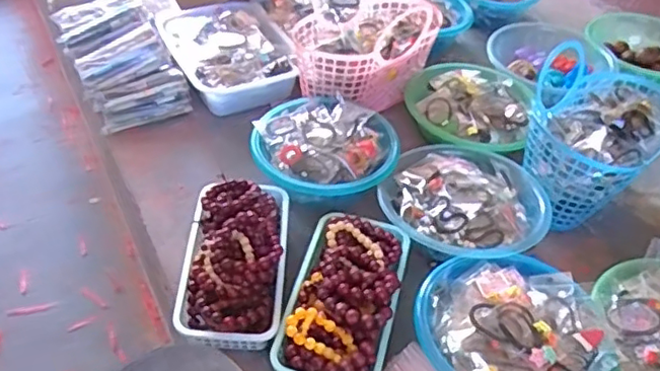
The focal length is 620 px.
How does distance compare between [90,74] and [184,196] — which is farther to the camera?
[90,74]

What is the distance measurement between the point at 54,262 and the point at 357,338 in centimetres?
63.8

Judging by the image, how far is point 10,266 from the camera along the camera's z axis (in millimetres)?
1074

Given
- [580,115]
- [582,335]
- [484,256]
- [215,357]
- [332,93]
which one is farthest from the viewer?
[332,93]

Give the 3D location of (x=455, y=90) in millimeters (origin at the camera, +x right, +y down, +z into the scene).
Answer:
(213, -161, 1085)

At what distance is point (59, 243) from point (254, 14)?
0.581 meters

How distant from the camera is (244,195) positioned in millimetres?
861

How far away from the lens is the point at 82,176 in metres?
1.267

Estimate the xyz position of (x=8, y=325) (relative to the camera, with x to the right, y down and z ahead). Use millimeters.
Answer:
(-531, 232, 994)

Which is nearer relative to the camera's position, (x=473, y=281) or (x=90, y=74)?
(x=473, y=281)

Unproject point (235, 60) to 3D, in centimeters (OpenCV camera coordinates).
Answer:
(-17.2, -22.4, 112.8)

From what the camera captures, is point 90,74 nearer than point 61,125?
Yes

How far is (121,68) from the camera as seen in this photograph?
109.5 cm

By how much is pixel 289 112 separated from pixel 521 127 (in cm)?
38.3

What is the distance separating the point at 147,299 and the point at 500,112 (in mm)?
671

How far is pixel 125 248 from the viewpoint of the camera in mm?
1112

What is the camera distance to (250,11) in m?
1.253

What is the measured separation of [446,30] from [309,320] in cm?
76.6

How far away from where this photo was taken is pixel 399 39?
106.4 centimetres

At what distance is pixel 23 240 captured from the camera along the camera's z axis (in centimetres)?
112.4

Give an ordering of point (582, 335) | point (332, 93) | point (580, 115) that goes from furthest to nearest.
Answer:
point (332, 93) → point (580, 115) → point (582, 335)

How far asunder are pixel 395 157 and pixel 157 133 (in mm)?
444

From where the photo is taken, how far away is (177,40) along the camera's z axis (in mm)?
1196
